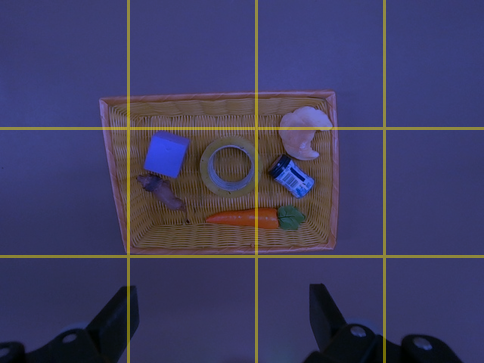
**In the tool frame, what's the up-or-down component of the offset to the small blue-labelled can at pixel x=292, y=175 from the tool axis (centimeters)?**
Approximately 3.1 centimeters up.

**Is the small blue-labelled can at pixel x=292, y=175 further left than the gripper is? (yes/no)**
No

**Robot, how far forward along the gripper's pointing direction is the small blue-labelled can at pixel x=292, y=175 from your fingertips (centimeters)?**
36.8 centimeters from the fingertips.

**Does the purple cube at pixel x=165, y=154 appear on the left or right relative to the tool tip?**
Confirmed: left.

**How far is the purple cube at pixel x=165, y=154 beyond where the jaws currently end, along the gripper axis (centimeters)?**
34.7 centimeters more.

